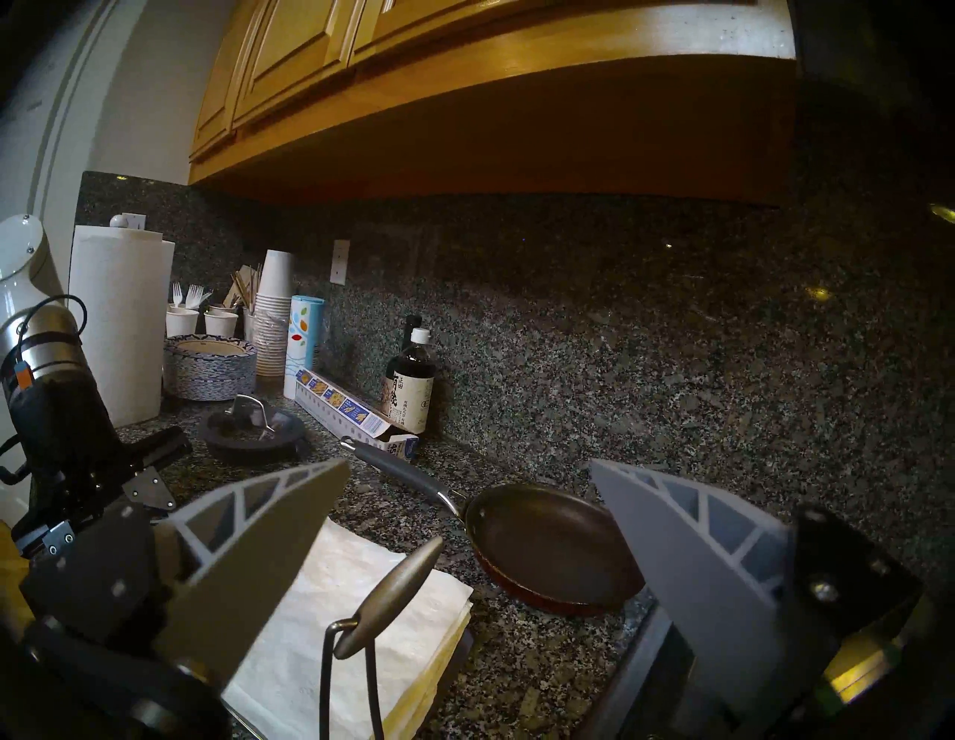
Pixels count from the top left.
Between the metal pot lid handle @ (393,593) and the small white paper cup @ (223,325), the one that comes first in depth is the metal pot lid handle.
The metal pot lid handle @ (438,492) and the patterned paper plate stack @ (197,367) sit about 50.1 cm from each other.
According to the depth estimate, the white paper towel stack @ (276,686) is 16.8 cm from the camera.
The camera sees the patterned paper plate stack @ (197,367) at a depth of 59.6 cm.
